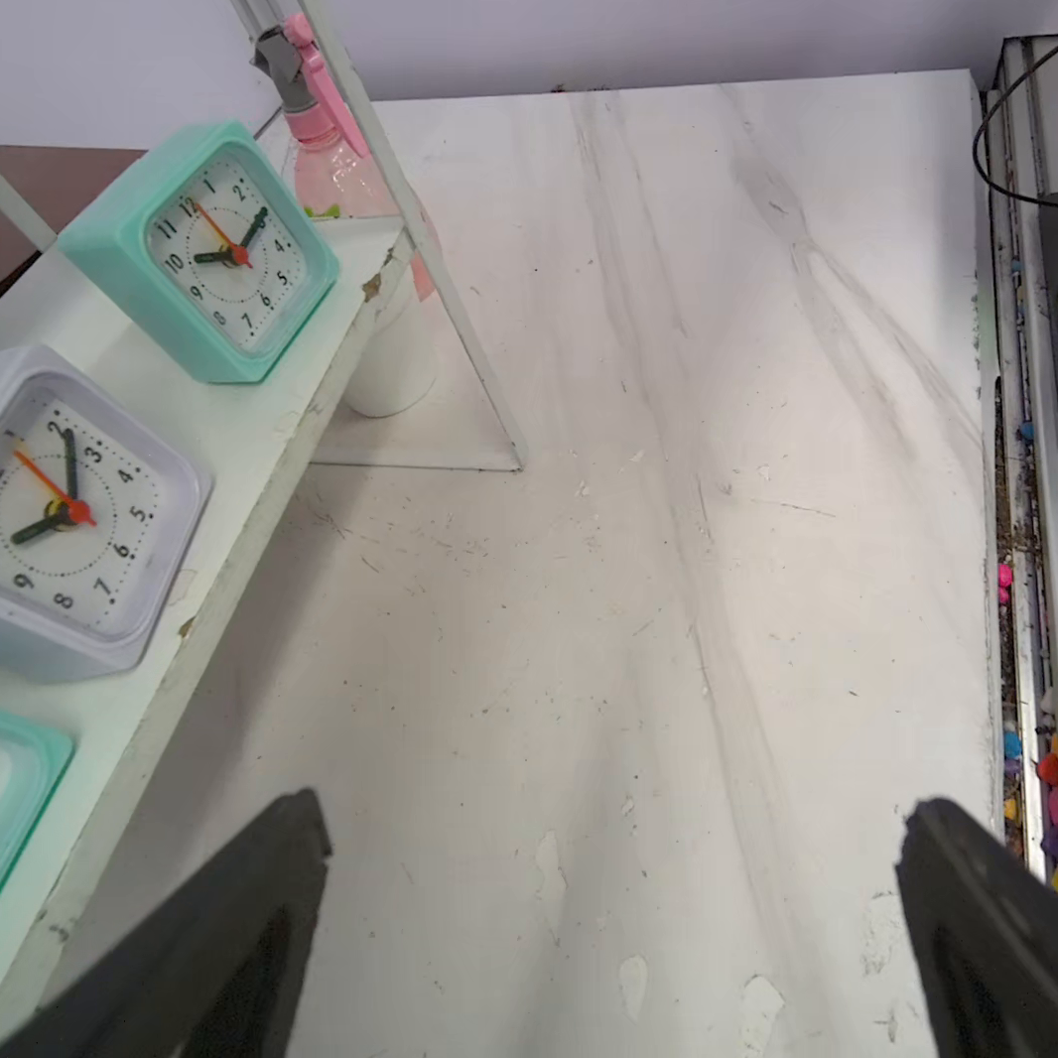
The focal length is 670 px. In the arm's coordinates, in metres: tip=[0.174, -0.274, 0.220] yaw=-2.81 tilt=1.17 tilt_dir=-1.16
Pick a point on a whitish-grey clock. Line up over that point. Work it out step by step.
Whitish-grey clock: at (15, 509)
Spot straight below the gripper: (738, 970)
Gap right in the image ≈ -0.145 m
Gap up in the image ≈ 0.072 m
Image right, in the arm's axes = (cos(yaw), sin(yaw)) = (cos(-2.81), sin(-2.81)) = (-0.946, -0.326)
Image up, in the arm's axes = (-sin(yaw), cos(yaw)) = (0.326, -0.946)
Move = gap right × image right + gap up × image up = -0.145 × (-0.946, -0.326) + 0.072 × (0.326, -0.946) = (0.161, -0.021) m
New position = tip + move = (0.174, -0.274) + (0.161, -0.021) = (0.335, -0.295) m
Distance to move = √(0.161² + (-0.021)²) = 0.162 m
Lined up to begin with (within 0.02 m)? 0.162 ≥ 0.02, so no
